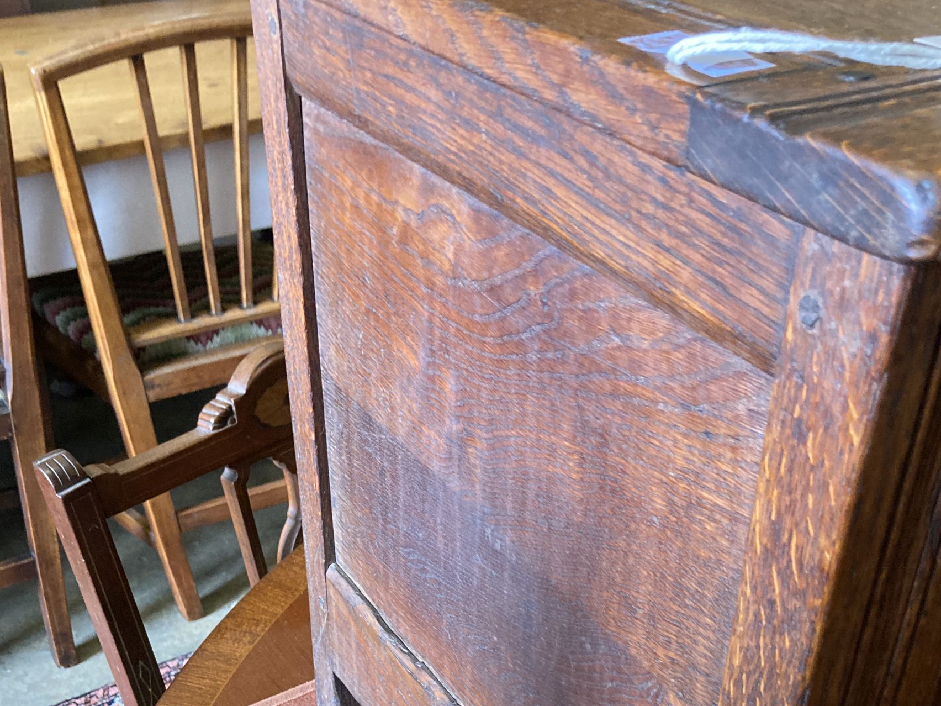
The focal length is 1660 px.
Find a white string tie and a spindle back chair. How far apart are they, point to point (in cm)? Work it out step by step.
White string tie: at (825, 44), depth ≈ 69.8 cm
Spindle back chair: at (186, 300), depth ≈ 210.0 cm
Difference across the image ≈ 53.9 cm
Depth difference = 210.0 − 69.8 = 140.2 cm
Distance = √(difference across the image² + depth difference²) = √(53.9² + 140.2²) = 150.2 cm
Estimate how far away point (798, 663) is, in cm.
70.3
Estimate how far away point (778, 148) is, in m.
0.620
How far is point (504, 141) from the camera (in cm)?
76.6
